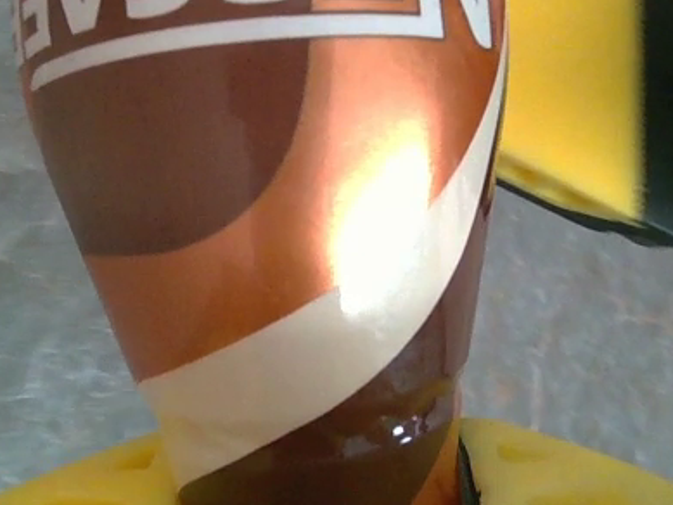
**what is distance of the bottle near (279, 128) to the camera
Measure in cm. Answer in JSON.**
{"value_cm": 5.6}

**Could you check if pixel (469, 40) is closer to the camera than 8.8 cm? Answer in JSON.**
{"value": true}

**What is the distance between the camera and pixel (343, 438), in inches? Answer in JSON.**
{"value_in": 2.5}

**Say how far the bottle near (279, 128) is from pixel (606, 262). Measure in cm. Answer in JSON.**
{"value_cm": 38.8}

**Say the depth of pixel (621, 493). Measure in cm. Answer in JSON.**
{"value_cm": 7.2}

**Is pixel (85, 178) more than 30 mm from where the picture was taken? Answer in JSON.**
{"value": true}

